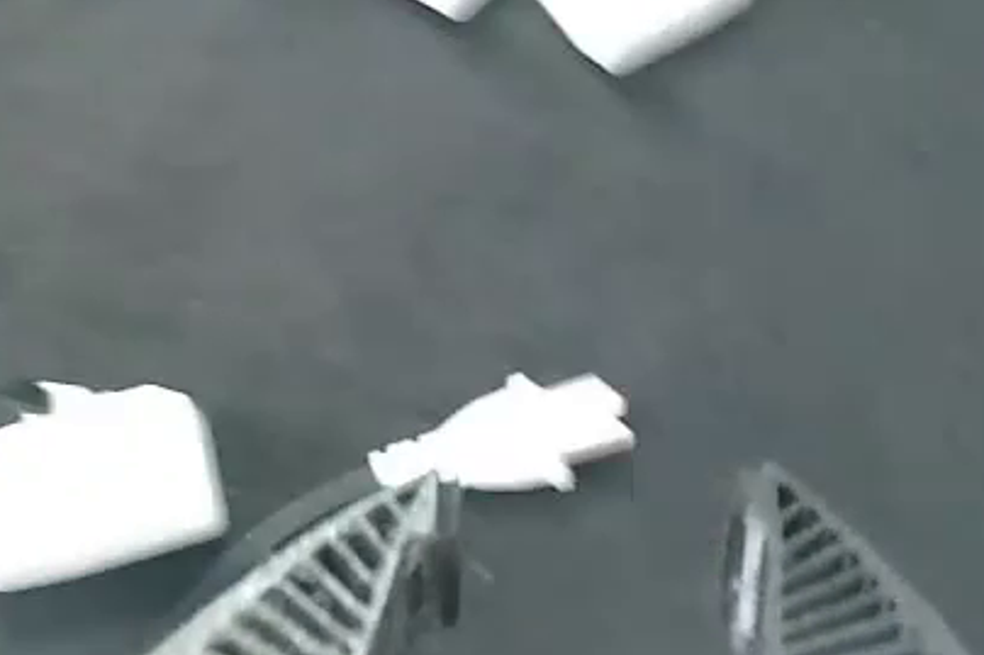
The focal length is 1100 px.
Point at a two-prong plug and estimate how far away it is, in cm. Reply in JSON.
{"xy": [502, 432], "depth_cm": 24.1}
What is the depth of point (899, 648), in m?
0.097
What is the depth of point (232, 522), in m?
0.234
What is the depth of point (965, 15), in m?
0.291
